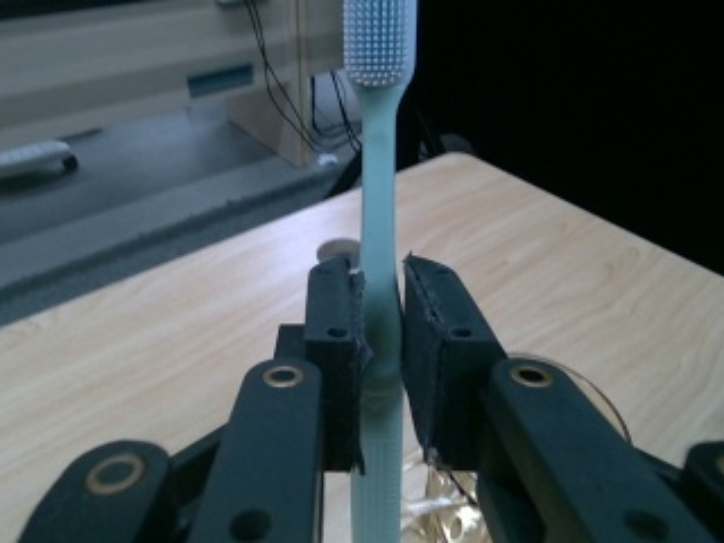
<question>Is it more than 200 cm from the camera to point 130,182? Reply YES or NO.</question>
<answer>NO</answer>
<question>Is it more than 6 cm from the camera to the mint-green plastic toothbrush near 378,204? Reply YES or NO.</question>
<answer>YES</answer>
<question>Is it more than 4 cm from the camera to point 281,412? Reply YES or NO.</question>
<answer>YES</answer>
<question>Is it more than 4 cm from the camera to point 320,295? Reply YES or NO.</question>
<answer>YES</answer>
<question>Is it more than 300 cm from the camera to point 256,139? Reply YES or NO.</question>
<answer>NO</answer>
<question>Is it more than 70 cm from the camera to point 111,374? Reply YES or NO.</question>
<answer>NO</answer>
